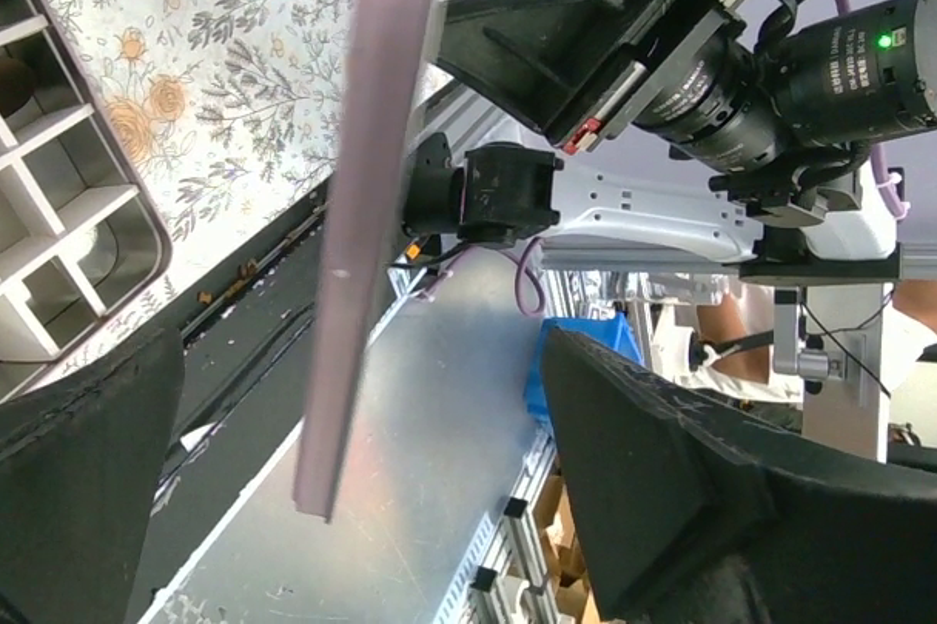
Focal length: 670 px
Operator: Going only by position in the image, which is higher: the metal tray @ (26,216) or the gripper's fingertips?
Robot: the metal tray @ (26,216)
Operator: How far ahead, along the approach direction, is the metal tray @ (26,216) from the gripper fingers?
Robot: approx. 141 mm
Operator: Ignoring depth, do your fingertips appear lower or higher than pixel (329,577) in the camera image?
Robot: higher
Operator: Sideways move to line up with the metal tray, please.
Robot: left: 167 mm
